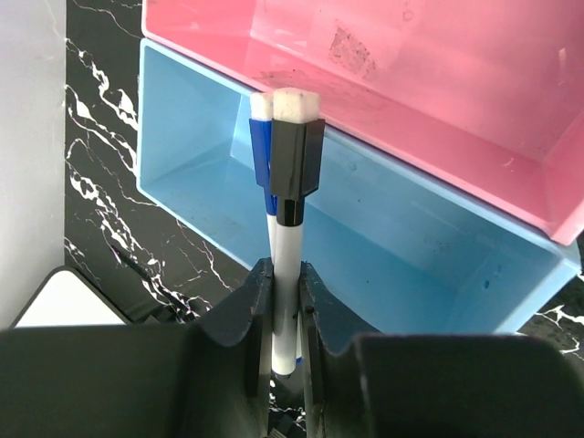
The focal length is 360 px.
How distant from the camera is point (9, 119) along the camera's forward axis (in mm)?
287

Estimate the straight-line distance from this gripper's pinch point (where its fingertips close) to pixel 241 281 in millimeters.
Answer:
129

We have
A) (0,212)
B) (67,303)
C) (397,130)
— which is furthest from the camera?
(67,303)

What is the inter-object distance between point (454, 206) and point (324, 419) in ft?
0.430

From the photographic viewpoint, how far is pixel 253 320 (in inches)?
3.31

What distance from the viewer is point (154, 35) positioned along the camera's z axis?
0.466ft

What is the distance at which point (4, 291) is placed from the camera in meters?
0.378

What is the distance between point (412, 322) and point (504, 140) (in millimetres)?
88

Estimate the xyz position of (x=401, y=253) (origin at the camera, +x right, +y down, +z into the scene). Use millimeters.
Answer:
(58, 17, 190)

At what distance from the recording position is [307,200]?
0.210 metres

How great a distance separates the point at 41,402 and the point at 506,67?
0.173 m

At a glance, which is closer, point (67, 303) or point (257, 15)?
point (257, 15)

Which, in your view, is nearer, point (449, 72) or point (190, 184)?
point (449, 72)

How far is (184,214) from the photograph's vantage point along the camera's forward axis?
17.4 centimetres

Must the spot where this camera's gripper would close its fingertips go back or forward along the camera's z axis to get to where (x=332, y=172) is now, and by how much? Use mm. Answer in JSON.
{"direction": "forward", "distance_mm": 46}

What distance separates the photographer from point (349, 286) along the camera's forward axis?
165 millimetres

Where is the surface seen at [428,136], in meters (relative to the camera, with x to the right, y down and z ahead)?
(0.050, -0.032, 0.132)

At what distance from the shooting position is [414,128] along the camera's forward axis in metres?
0.137

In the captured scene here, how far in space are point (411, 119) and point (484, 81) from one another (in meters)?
0.034

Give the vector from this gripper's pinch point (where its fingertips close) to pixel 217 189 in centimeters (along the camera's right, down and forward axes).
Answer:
(-4.0, -3.8, 4.9)

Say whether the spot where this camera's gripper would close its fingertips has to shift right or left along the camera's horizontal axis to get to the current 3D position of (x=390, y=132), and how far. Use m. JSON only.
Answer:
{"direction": "right", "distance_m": 0.035}

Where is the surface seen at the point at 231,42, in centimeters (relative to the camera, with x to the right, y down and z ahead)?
(-3.0, -8.7, 17.2)

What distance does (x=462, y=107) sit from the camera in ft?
0.505

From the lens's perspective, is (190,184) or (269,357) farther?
(190,184)

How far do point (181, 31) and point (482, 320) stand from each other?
0.168 meters

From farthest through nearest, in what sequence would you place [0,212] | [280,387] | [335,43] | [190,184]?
[0,212], [280,387], [190,184], [335,43]
